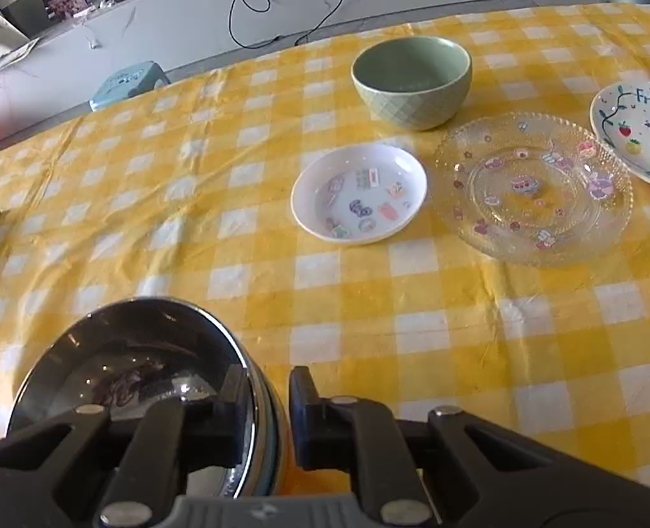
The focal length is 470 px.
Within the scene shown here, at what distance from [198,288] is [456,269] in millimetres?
174

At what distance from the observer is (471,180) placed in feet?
1.056

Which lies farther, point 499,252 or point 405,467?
point 499,252

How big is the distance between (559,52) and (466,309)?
317 millimetres

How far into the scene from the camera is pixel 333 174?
35.7 centimetres

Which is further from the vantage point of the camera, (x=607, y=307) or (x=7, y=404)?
(x=7, y=404)

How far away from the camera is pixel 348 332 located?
0.278 m

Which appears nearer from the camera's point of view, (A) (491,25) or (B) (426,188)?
(B) (426,188)

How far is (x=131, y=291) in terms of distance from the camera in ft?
1.112

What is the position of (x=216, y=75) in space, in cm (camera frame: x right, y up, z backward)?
(-12.6, 22.7, -52.9)

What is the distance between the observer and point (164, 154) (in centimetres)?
44.6

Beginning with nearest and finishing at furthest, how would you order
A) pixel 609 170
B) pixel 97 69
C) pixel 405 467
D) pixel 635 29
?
pixel 405 467
pixel 609 170
pixel 635 29
pixel 97 69

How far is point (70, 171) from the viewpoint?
0.482 metres

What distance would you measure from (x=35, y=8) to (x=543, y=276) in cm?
207.7

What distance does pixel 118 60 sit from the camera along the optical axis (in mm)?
1448

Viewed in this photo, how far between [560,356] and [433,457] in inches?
7.47

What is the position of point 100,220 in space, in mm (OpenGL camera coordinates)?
(-206, 40, -404)

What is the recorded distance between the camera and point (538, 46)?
0.421 m

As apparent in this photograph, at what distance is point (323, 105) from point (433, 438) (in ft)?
1.285

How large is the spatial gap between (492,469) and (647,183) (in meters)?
0.320

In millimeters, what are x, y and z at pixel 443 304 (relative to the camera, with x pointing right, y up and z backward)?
(70, -23, -275)

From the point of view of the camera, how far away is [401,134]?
378 mm

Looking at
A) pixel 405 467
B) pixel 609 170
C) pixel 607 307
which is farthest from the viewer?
pixel 609 170
